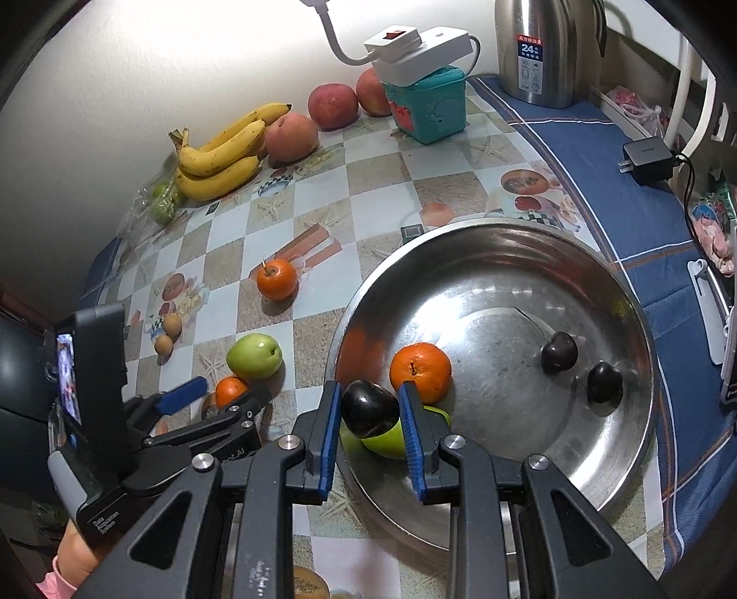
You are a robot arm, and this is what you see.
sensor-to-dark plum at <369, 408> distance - 11.6 cm
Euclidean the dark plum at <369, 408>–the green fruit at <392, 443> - 5.6 cm
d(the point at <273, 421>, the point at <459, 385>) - 15.1 cm
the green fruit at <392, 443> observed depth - 15.6 cm
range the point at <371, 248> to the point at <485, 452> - 20.7 cm
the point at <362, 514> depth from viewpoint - 17.0 cm
